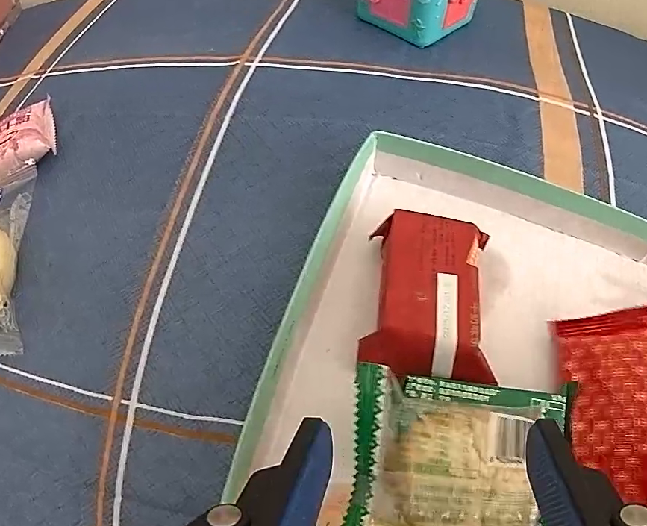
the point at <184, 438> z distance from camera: 18.5 cm
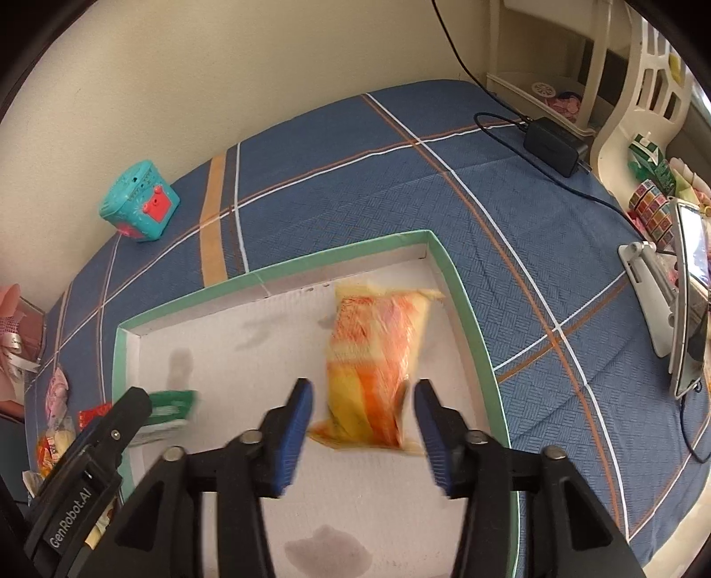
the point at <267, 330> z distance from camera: 18.7 cm
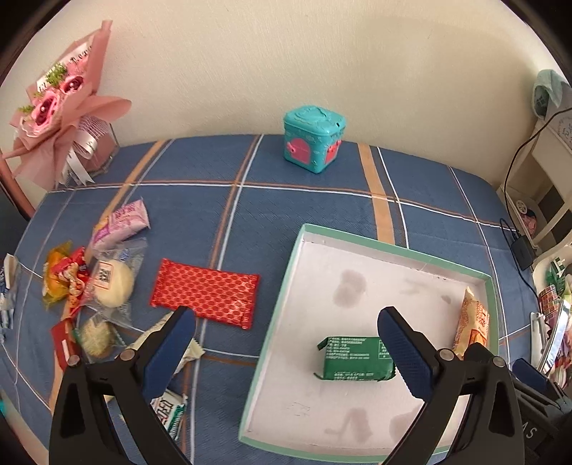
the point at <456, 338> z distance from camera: 17.7 cm
